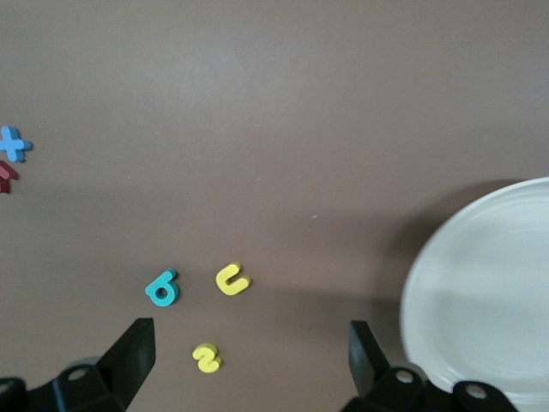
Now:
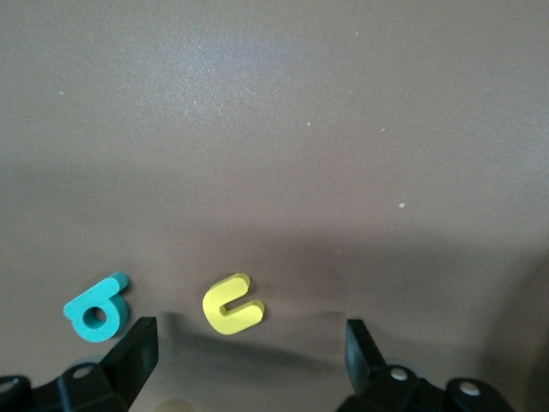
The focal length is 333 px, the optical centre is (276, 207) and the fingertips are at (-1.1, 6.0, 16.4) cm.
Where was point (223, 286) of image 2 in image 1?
[225, 269]
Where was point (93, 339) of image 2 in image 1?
[162, 305]
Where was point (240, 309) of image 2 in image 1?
[236, 281]
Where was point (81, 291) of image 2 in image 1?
[152, 279]
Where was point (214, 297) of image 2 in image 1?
[221, 276]
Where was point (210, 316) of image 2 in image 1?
[220, 285]
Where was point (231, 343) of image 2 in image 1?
[234, 300]
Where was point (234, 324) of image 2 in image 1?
[233, 289]
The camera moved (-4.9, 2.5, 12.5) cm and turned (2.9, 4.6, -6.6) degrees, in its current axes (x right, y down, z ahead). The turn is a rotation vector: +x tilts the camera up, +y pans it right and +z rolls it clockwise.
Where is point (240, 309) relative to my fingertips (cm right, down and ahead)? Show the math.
Same point in image 1: (236, 281)
Lens distortion: small
Without the rotation = (236, 281) rotated by (-2.9, -4.6, 6.6) degrees = (198, 293)
Disparity in x = 198 - 240 = -42 px
Pixels from centre = 198 - 276 = -78 px
Depth = (focal length * move right - pixels from centre * move ahead) / disparity = (333 * (-4.9) - (-78) * 12.5) / (-42) = (-1631.7 - (-975)) / (-42) = -656.7 / (-42) = 15.6 cm
Right of the camera = (x - centre x) * depth / focal length = (240 - 276) * 15.6 / 333 = -1.7 cm
Down from the camera = (y - centre y) * depth / focal length = (309 - 207) * 15.6 / 333 = 4.8 cm
Offset = (right, down, depth) - fingertips = (-1.7, 4.8, 15.6) - (-1.1, 6.0, 16.4) = (-0.6, -1.2, -0.8) cm
If I closed now, would that point be between the fingertips? maybe
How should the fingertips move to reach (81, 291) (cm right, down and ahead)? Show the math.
Same point in image 1: (152, 279)
Lens distortion: small
Without the rotation = (152, 279) rotated by (-2.9, -4.6, 6.6) degrees = (110, 283)
Disparity in x = 110 - 81 = 29 px
Pixels from centre = 110 - 276 = -166 px
Depth = (focal length * move right - pixels from centre * move ahead) / disparity = (333 * (-4.9) - (-166) * 12.5) / 29 = (-1631.7 - (-2075)) / 29 = 443.3 / 29 = 15.3 cm
Right of the camera ≈ -9.1 cm
Down from the camera ≈ 3.9 cm
Offset = (right, down, depth) - fingertips = (-9.1, 3.9, 15.3) - (-1.1, 6.0, 16.4) = (-8.0, -2.1, -1.1) cm
If I closed now, would that point be between the fingertips? no
